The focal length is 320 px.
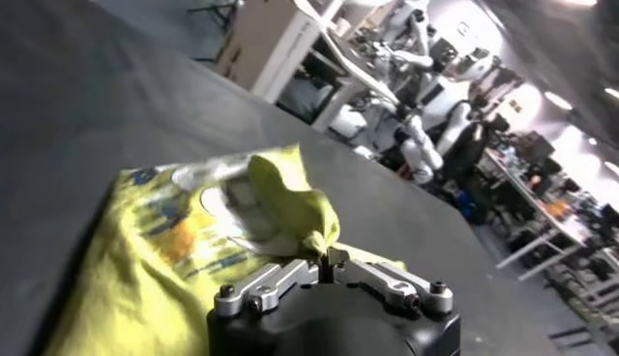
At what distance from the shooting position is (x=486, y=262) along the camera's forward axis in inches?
29.72

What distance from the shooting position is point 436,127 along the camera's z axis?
215.0cm

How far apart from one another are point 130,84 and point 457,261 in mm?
651

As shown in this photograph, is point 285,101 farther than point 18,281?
Yes

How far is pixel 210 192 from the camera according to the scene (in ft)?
0.978

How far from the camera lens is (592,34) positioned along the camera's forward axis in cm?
508.8

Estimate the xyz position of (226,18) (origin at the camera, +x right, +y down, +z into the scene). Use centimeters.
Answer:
(-89.8, -172.3, 339.6)

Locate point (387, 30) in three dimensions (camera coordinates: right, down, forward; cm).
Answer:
(70.0, -134.7, 286.4)

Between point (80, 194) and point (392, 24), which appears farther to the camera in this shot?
point (392, 24)

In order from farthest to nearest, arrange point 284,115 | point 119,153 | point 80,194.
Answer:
1. point 284,115
2. point 119,153
3. point 80,194

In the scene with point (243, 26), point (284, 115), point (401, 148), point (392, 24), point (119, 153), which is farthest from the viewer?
point (392, 24)

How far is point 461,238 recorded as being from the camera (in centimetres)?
76.1

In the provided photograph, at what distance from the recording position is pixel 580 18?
508.4 centimetres

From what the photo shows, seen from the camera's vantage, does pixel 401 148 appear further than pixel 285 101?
No

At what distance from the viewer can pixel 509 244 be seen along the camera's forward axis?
13.379ft

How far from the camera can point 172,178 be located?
11.59 inches

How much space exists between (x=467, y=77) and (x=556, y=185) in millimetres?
2523

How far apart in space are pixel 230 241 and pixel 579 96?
295.63 inches

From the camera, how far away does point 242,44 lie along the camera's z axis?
4.791 ft

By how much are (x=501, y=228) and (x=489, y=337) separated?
443.1 cm

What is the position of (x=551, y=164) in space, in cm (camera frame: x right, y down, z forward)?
(285.7, -16.9, 371.6)

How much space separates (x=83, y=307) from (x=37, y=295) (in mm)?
29

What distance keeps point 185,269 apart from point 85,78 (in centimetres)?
25.0
